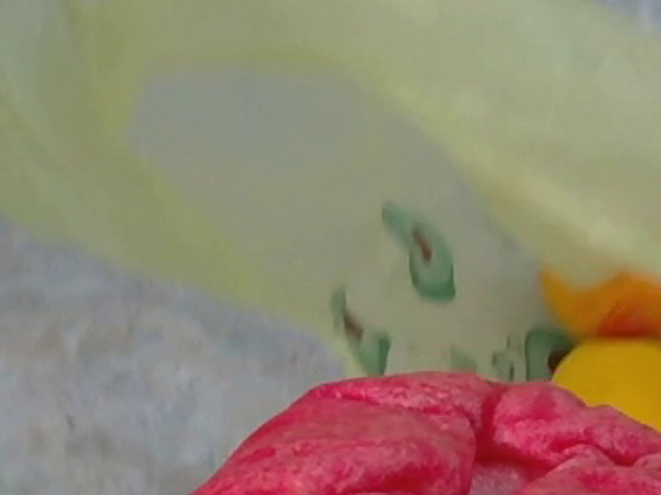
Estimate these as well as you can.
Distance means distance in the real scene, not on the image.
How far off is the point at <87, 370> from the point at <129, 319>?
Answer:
3.8 cm
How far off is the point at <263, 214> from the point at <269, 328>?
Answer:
9.7 cm
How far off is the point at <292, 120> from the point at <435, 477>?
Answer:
54.9 cm
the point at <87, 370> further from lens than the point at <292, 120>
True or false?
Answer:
false
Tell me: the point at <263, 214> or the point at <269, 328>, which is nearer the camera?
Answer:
the point at <269, 328>
